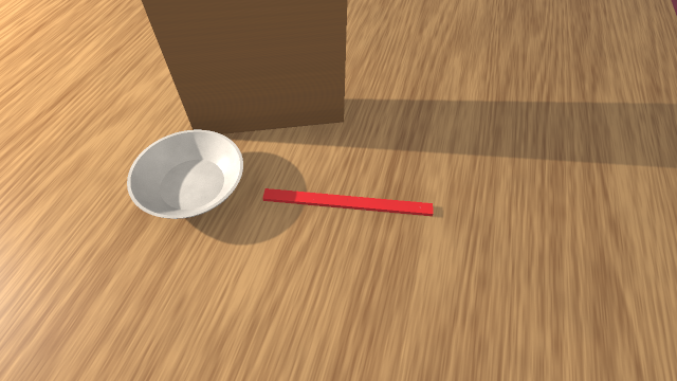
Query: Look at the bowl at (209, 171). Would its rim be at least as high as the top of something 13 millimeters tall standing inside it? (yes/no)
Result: yes
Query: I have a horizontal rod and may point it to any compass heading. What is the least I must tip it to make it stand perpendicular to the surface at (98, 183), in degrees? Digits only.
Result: 90
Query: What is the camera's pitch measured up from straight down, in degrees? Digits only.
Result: 36
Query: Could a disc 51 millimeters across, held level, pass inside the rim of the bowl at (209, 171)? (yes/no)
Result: yes
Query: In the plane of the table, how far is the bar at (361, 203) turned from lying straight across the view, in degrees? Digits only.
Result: 6
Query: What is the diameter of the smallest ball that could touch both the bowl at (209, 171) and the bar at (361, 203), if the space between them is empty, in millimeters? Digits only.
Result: 27
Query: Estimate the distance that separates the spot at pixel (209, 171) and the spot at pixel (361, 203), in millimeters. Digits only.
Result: 153
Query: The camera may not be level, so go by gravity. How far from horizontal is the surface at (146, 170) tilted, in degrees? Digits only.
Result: 46
